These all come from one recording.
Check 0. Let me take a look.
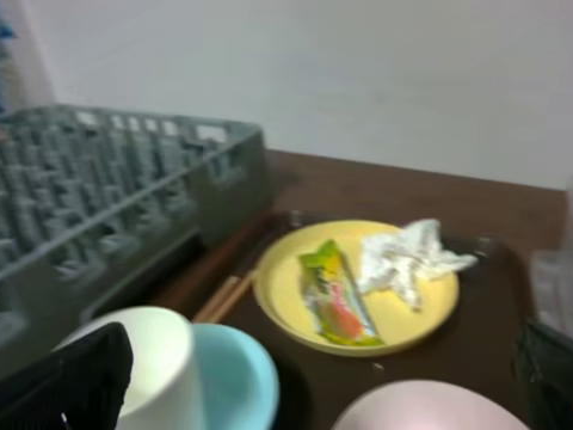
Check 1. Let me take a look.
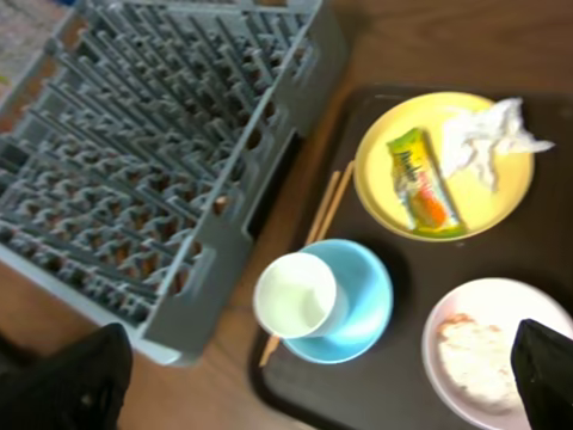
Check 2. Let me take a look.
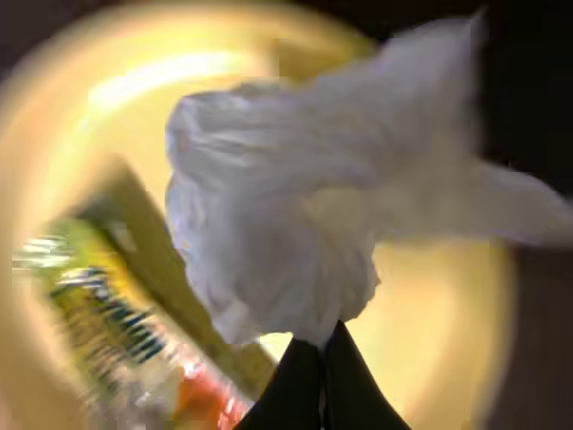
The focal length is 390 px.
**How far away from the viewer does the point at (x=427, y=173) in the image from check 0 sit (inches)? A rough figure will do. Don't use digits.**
twenty-three inches

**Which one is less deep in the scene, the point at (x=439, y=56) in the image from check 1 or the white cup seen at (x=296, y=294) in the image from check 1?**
the white cup seen at (x=296, y=294) in the image from check 1

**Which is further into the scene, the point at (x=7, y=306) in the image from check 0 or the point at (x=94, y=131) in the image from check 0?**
the point at (x=94, y=131) in the image from check 0

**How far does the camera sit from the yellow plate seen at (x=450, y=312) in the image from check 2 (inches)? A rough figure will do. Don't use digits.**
five inches

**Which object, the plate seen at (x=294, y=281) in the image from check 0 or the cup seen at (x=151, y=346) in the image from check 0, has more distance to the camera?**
the plate

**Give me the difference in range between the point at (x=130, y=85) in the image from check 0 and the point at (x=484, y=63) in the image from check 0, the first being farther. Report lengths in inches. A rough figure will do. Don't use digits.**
fourteen inches

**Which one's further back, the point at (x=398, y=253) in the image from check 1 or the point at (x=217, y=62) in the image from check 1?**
the point at (x=217, y=62) in the image from check 1

